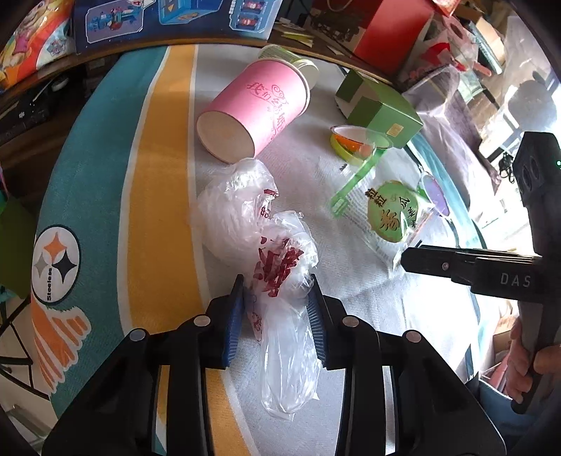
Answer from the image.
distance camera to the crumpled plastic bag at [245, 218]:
11.4 centimetres
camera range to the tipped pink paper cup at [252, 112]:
13.0 centimetres
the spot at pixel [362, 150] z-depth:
19.1 centimetres
